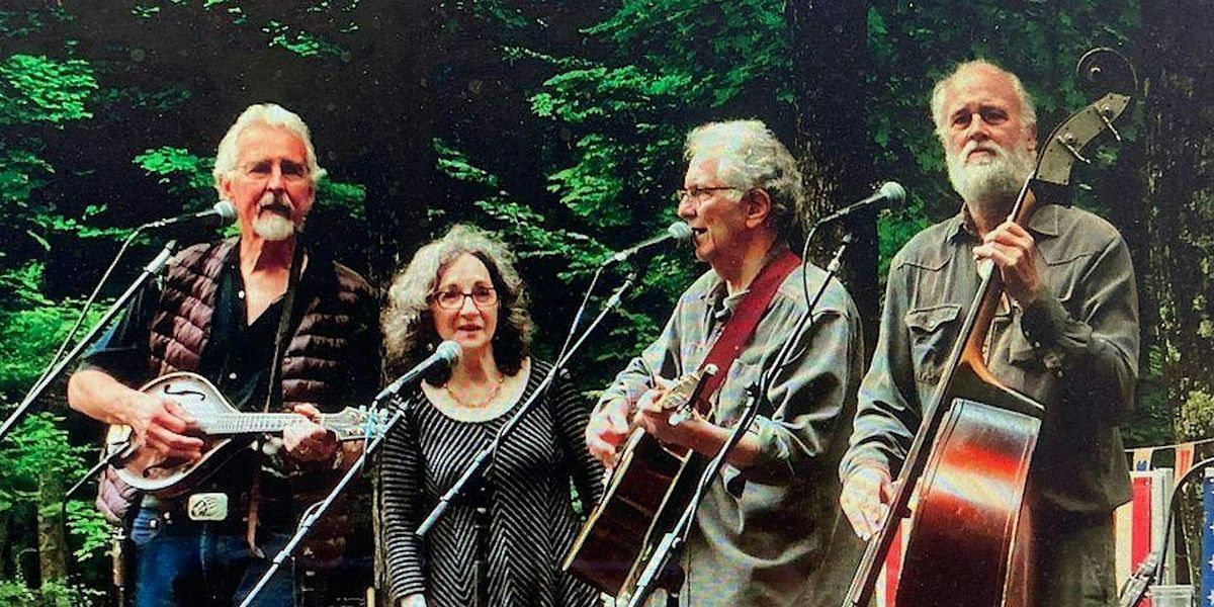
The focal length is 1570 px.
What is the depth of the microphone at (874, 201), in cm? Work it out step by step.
Opposite edges: (817, 221), (906, 200)
Actual size across the line of sight ~ 33.4 cm
Size in the image = sqrt((906 - 817)**2 + (221 - 200)**2) = 91 px
Depth = focal length * actual size / size in the image = 1570 * 33.4 / 91 = 576.2 cm
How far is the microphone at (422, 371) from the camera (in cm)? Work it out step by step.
Opposite edges: (374, 397), (461, 349)
Actual size across the line of sight ~ 36.3 cm
Size in the image = sqrt((461 - 374)**2 + (397 - 349)**2) = 99 px
Depth = focal length * actual size / size in the image = 1570 * 36.3 / 99 = 575.7 cm
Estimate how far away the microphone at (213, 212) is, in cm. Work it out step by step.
Opposite edges: (140, 226), (236, 216)
Actual size across the line of sight ~ 36.5 cm
Size in the image = sqrt((236 - 140)**2 + (226 - 216)**2) = 97 px
Depth = focal length * actual size / size in the image = 1570 * 36.5 / 97 = 590.8 cm
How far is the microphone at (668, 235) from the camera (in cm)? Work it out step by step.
Opposite edges: (611, 258), (693, 230)
Actual size across the line of sight ~ 32.4 cm
Size in the image = sqrt((693 - 611)**2 + (258 - 230)**2) = 87 px
Depth = focal length * actual size / size in the image = 1570 * 32.4 / 87 = 584.7 cm
